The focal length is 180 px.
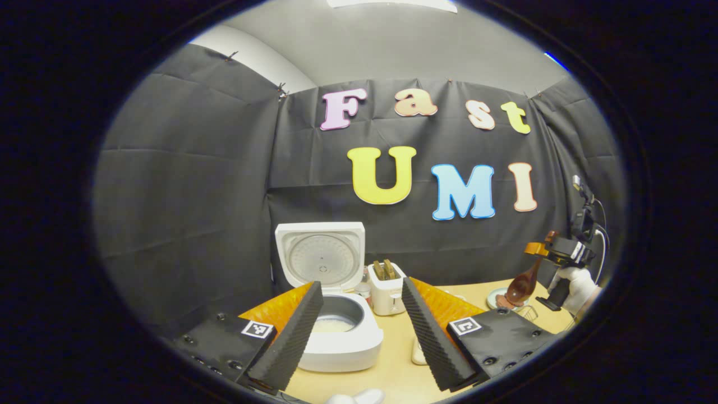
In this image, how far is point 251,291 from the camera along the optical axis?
2.558 feet

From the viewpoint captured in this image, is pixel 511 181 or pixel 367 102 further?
pixel 367 102

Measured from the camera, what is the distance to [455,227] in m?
0.852

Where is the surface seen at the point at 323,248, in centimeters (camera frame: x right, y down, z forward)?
(-11.0, 15.0, 51.0)

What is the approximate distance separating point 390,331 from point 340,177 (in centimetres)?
87.1

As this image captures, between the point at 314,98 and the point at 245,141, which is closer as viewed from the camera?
the point at 245,141

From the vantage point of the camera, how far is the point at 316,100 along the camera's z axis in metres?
1.024

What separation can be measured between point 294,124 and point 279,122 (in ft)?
0.483

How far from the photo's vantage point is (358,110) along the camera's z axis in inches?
37.95

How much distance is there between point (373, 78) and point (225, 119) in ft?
3.258

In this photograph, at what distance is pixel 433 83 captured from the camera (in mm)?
839

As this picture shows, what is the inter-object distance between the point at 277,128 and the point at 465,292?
160.2 cm

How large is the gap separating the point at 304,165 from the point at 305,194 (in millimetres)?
201

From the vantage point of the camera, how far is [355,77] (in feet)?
6.851

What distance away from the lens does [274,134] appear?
1.060 m

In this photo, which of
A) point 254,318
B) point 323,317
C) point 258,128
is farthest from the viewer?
point 258,128

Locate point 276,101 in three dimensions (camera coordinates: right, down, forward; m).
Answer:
(-0.630, -0.875, 1.034)

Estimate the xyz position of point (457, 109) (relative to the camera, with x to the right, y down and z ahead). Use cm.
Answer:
(58.3, -64.7, 81.4)

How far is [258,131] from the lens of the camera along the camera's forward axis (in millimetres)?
920

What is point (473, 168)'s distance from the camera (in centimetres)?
82.2

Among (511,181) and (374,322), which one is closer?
(374,322)

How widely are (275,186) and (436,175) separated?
95.3cm

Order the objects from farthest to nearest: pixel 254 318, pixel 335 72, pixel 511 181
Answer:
pixel 335 72
pixel 511 181
pixel 254 318
